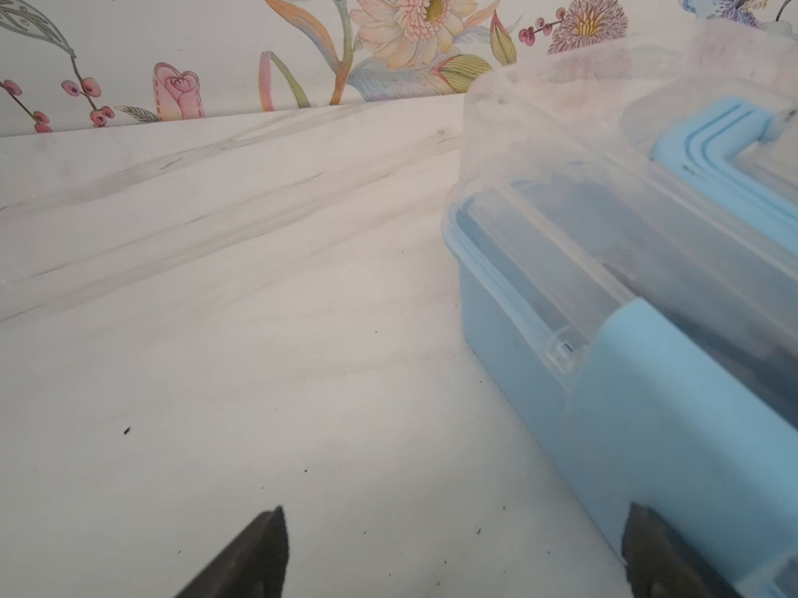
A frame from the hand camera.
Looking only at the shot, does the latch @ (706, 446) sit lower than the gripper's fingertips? no
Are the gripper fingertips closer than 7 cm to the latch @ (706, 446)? yes
